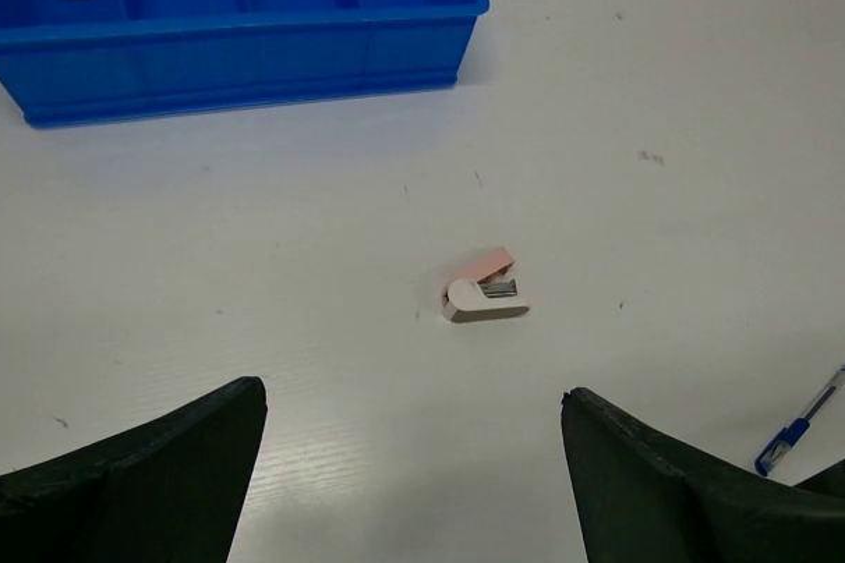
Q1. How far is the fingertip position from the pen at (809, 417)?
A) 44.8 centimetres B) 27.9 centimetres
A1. A

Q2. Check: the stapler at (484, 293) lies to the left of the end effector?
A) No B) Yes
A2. A

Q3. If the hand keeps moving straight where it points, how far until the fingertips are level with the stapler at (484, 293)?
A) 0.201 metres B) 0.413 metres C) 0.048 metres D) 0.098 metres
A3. A

